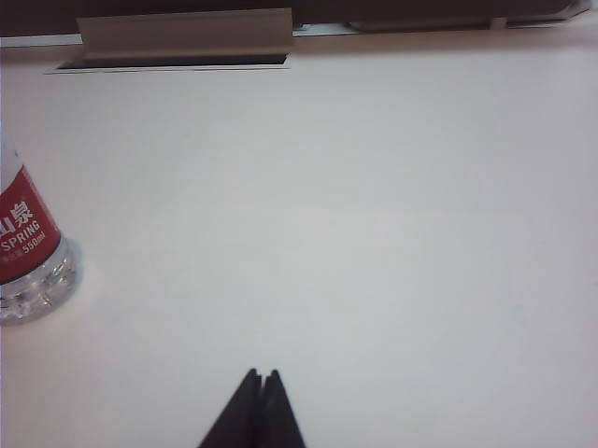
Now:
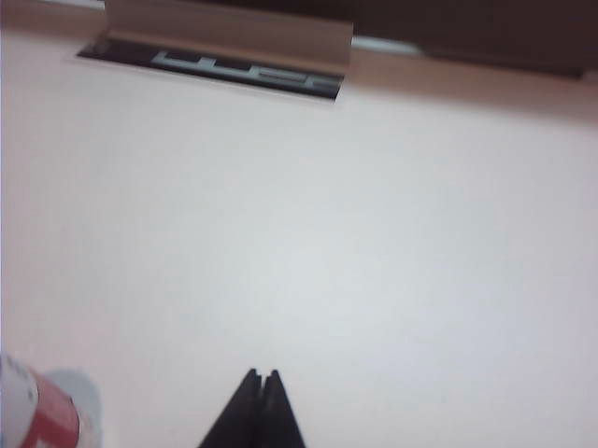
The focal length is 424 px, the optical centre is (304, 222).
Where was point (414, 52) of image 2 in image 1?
[349, 32]
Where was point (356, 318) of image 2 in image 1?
[310, 168]
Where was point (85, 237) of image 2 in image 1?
[65, 160]
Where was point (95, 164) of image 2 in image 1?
[74, 122]
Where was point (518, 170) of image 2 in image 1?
[443, 77]
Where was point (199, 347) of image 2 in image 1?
[170, 201]
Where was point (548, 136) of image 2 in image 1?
[467, 58]
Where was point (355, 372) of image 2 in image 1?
[311, 194]
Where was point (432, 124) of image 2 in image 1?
[367, 65]
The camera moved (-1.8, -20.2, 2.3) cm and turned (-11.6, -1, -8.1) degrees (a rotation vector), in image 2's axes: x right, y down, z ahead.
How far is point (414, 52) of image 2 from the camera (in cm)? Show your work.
In image 1: (349, 32)
Lens distortion: small
Without the rotation = (349, 32) rotated by (11.6, 1, 8.1) degrees = (399, -73)
Parallax in y = -73 − 52 = -125 px
Pixels from centre = -73 − 222 = -295 px
Depth = (focal length × move down − pixels from centre × move ahead) ÷ parallax = (424 × (-20.2) − (-295) × 2.3) ÷ (-125) = (-8564.8 − (-678.5)) ÷ (-125) = -7886.3 ÷ (-125) = 63.1 cm
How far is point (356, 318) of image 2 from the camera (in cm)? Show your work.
In image 1: (310, 168)
Lens distortion: small
Without the rotation = (310, 168) rotated by (11.6, 1, 8.1) degrees = (332, 79)
Parallax in y = 79 − 318 = -239 px
Pixels from centre = 79 − 222 = -143 px
Depth = (focal length × move down − pixels from centre × move ahead) ÷ parallax = (424 × (-20.2) − (-143) × 2.3) ÷ (-239) = (-8564.8 − (-328.9)) ÷ (-239) = -8235.9 ÷ (-239) = 34.5 cm
